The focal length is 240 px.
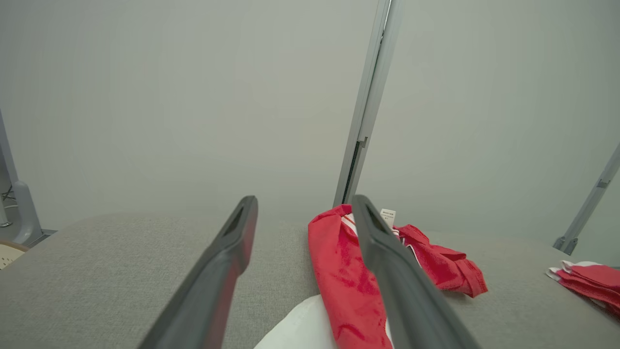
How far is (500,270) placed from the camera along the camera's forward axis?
41.4 centimetres

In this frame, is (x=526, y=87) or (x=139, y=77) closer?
(x=139, y=77)

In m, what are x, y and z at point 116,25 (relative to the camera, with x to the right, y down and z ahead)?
(-0.467, -0.389, 0.543)

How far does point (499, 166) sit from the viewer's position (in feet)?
2.691

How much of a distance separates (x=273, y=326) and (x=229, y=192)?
561mm

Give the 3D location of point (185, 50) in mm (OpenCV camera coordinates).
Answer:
(-312, -344, 584)

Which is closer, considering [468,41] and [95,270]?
[95,270]

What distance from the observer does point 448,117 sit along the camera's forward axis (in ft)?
2.415

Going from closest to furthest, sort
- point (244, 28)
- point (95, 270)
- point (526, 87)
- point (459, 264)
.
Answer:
point (95, 270), point (459, 264), point (244, 28), point (526, 87)

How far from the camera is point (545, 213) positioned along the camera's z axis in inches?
36.31

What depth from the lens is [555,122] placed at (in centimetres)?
77.5

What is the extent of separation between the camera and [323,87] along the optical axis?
2.173ft

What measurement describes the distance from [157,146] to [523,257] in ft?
3.075

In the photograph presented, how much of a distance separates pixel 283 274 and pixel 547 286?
0.448 m

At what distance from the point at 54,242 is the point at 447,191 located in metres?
1.003

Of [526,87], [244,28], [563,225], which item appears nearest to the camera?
[244,28]

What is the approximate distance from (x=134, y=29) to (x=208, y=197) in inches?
18.46

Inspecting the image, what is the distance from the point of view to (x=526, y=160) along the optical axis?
0.821 m

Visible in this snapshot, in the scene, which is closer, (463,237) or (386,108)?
(463,237)

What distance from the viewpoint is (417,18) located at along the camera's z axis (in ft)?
2.040

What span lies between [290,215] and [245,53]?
497mm

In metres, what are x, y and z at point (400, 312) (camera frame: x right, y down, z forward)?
(0.023, 0.032, 0.061)

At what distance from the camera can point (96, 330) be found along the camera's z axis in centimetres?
21.6
